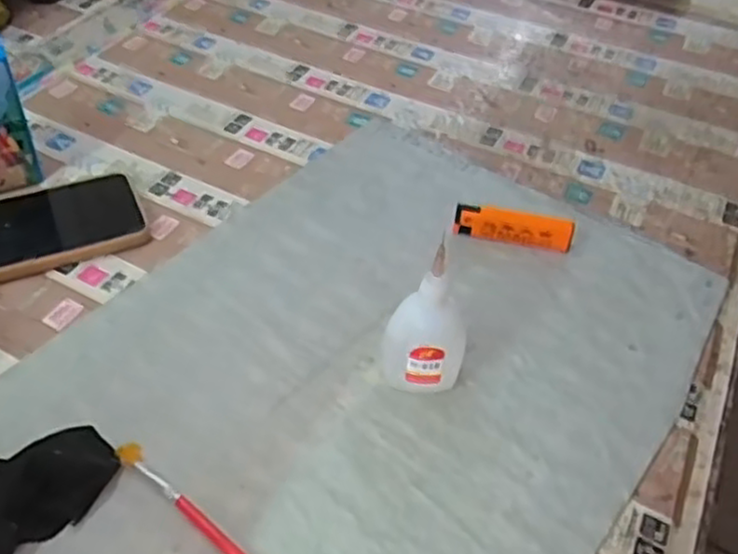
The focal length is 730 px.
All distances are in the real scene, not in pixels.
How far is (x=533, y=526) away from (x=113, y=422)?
224 mm

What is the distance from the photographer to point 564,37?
718 millimetres

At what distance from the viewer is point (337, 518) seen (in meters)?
0.369

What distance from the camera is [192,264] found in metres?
0.485

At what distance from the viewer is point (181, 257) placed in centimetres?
49.0

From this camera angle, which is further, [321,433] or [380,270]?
[380,270]

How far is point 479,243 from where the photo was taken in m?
0.517

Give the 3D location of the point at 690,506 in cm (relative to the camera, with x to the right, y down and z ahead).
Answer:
(16.4, 11.7, 39.4)

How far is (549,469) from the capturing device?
15.65 inches

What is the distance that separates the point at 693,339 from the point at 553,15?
417mm

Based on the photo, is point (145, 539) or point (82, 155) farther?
point (82, 155)

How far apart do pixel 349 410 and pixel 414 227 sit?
0.162 metres

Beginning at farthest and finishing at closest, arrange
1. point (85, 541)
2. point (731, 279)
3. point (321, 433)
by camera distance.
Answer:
point (731, 279) → point (321, 433) → point (85, 541)

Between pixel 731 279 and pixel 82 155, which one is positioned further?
pixel 82 155

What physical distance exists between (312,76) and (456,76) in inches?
5.11

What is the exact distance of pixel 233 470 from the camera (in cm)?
38.0

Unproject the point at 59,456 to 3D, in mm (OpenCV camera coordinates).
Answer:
(-151, 87, 354)

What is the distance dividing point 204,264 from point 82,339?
9.3cm

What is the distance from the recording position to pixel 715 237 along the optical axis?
0.538 metres

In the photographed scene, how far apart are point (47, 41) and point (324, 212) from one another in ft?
1.159

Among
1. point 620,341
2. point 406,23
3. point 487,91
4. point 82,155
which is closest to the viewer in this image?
point 620,341

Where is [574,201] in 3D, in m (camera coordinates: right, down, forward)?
(0.153, -0.057, 0.554)

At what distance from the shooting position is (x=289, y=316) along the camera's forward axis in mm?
459
